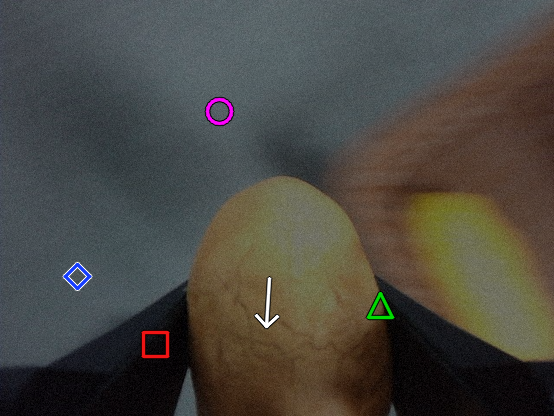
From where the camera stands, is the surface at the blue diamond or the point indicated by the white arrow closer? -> The point indicated by the white arrow
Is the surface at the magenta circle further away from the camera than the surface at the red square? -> Yes
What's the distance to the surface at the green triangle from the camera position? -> Approx. 0.132 m
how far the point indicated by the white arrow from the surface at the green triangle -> Approx. 0.043 m
